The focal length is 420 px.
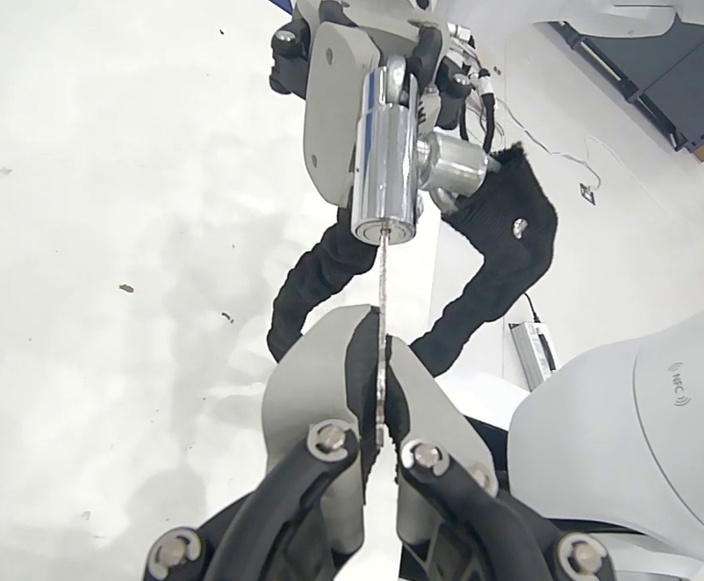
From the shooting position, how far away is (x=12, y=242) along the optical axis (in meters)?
0.329

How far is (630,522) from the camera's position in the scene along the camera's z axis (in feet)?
1.063

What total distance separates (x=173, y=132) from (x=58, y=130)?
0.101 m

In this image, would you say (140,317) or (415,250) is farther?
(415,250)

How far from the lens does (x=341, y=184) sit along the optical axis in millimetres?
167

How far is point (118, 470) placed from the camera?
0.922ft

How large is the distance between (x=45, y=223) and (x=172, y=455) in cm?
21.1

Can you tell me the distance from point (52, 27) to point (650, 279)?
9.329ft

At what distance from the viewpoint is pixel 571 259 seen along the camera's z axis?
2026 mm

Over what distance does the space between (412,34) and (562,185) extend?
251.4cm

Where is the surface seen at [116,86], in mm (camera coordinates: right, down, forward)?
(-236, -203, 451)

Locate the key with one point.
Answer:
(383,284)

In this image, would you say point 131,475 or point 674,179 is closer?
point 131,475

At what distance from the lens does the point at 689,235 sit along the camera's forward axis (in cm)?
306.4

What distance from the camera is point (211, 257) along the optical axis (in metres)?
0.401

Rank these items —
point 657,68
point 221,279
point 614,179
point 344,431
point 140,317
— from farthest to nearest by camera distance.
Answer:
point 657,68 → point 614,179 → point 221,279 → point 140,317 → point 344,431

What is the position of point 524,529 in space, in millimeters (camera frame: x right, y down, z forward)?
(31, 43, 68)

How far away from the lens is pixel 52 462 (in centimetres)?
26.7

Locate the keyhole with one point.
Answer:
[387,229]

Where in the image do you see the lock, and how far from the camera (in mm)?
(387, 156), 130 mm
